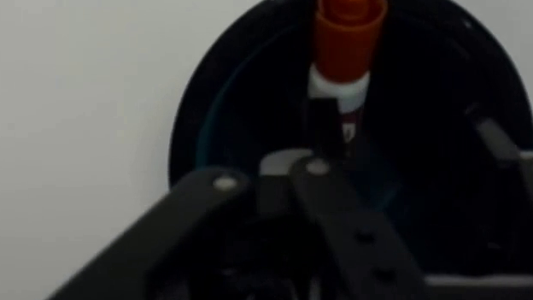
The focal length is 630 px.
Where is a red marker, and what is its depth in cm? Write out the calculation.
Position in the image: (352, 7)
Edge pixels: (313, 50), (371, 64)
Span in the image = √((371 − 313)² + (64 − 50)²) = 60 px
Real span ≈ 1.5 cm
Depth = focal length × real span / span in the image = 630 × 1.5 / 60 = 15.8 cm
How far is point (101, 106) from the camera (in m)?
0.256
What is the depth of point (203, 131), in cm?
16.9
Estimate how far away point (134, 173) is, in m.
0.258
